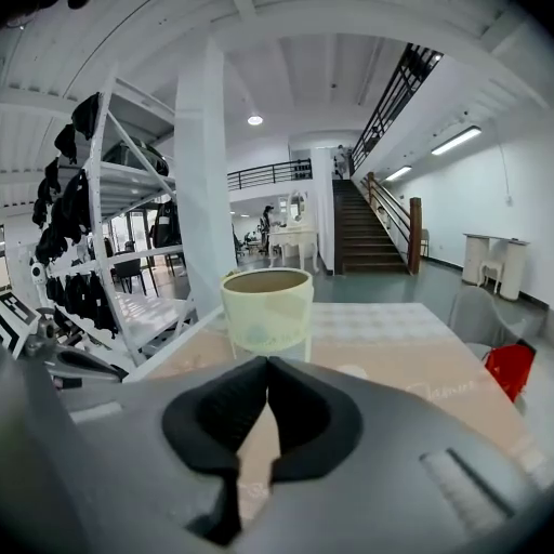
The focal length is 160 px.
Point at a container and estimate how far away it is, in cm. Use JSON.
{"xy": [268, 307], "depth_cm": 23.7}
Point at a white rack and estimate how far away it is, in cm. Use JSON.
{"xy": [145, 316], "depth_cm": 92.4}
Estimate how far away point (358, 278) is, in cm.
240.3
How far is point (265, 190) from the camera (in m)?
5.398
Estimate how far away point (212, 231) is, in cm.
80.7
